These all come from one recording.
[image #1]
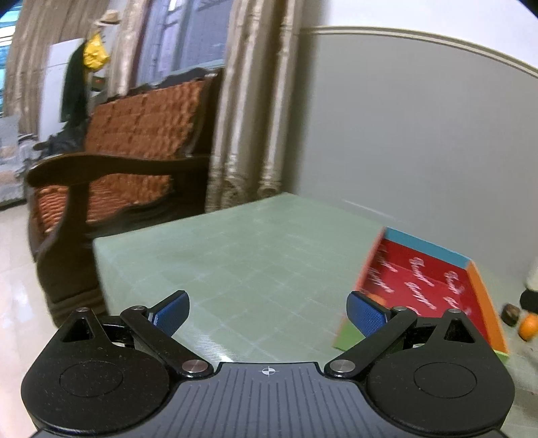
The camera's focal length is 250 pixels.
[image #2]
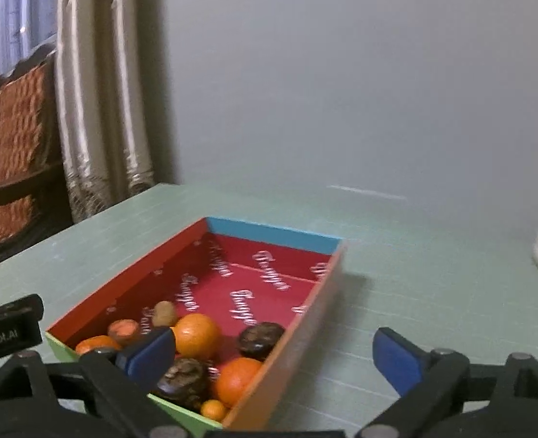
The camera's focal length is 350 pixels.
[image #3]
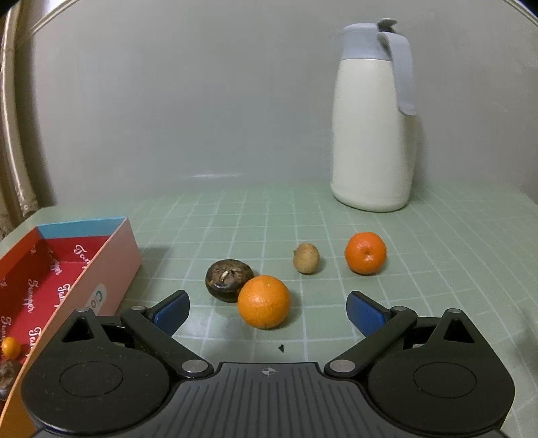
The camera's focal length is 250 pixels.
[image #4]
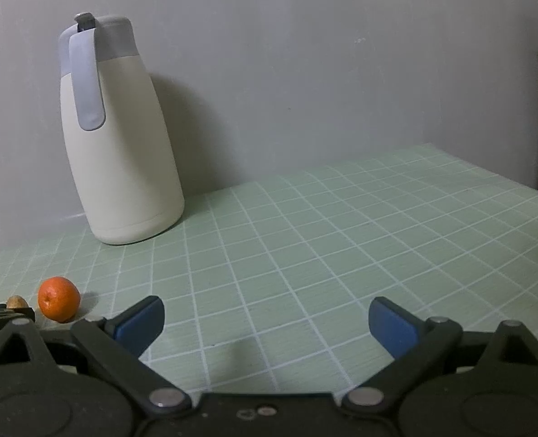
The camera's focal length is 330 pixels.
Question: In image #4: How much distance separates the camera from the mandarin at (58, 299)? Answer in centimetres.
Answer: 22.5 centimetres.

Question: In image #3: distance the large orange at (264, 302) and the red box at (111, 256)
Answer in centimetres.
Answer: 13.6 centimetres.

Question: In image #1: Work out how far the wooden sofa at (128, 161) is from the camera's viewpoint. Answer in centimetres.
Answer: 52.8 centimetres.

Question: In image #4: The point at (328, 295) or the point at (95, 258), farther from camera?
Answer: The point at (95, 258).

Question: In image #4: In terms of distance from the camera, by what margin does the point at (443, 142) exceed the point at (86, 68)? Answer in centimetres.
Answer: 31.5 centimetres.

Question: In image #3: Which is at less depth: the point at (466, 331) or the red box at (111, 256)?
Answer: The point at (466, 331).

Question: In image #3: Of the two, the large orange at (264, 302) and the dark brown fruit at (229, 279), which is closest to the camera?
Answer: The large orange.

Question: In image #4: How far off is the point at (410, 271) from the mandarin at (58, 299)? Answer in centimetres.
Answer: 27.6 centimetres.

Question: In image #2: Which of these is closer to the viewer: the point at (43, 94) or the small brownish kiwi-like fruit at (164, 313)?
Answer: The small brownish kiwi-like fruit at (164, 313).

